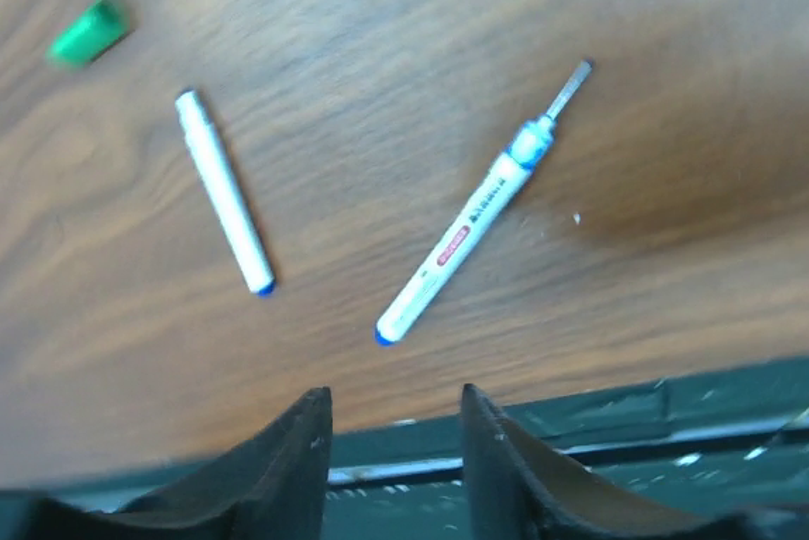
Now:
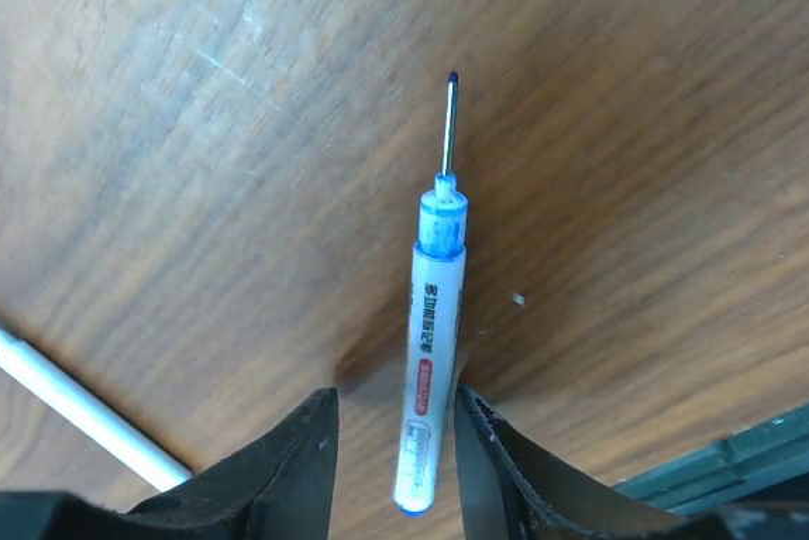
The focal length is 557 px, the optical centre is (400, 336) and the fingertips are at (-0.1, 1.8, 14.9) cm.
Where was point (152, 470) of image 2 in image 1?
[252, 266]
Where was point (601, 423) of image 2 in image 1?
[590, 336]
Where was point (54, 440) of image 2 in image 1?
[184, 213]
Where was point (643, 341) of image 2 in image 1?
[644, 279]
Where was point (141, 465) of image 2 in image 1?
[245, 259]
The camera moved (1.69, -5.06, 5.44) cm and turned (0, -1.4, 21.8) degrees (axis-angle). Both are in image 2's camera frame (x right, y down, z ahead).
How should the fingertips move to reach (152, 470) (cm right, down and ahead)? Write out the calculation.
In image 1: (252, 266)
Lens distortion: small
Without the rotation = (252, 266) rotated by (0, 1.4, -21.8) degrees = (251, 323)
Parallax in y = 323 - 470 = -147 px
Pixels from centre = 323 - 336 = -13 px
Depth = (focal length × move down - pixels from centre × move ahead) / parallax = (557 × (-5.06) - (-13) × 5.44) / (-147) = (-2818.42 - (-70.72)) / (-147) = -2747.7 / (-147) = 18.7 cm
Right of the camera = (x - centre x) × depth / focal length = (152 - 400) × 18.7 / 557 = -8.3 cm
Down from the camera = (y - centre y) × depth / focal length = (470 - 336) × 18.7 / 557 = 4.5 cm
From the fingertips = (right, down, depth) - fingertips = (-8.3, 4.5, 18.7) - (-0.1, 1.8, 14.9) = (-8.2, 2.7, 3.8) cm
Between the fingers? no
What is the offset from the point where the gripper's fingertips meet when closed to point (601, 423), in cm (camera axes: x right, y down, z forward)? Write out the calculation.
In image 1: (590, 336)
Lens distortion: small
Without the rotation = (590, 336) rotated by (0, 1.4, -21.8) degrees = (591, 262)
Parallax in y = 262 - 423 = -161 px
Pixels from centre = 262 - 336 = -74 px
Depth = (focal length × move down - pixels from centre × move ahead) / parallax = (557 × (-5.06) - (-74) × 5.44) / (-161) = (-2818.42 - (-402.56)) / (-161) = -2415.86 / (-161) = 15.0 cm
Right of the camera = (x - centre x) × depth / focal length = (601 - 400) × 15.0 / 557 = 5.4 cm
Down from the camera = (y - centre y) × depth / focal length = (423 - 336) × 15.0 / 557 = 2.3 cm
From the fingertips = (right, down, depth) - fingertips = (5.4, 2.3, 15.0) - (-0.1, 1.8, 14.9) = (5.5, 0.5, 0.1) cm
Between the fingers? no
